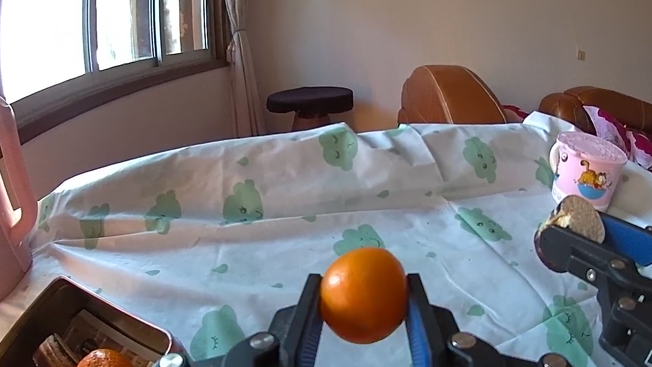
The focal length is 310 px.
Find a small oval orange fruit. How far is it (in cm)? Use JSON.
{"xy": [365, 287], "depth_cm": 10.1}
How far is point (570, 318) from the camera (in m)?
0.178
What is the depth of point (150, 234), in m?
0.251
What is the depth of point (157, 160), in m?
0.299
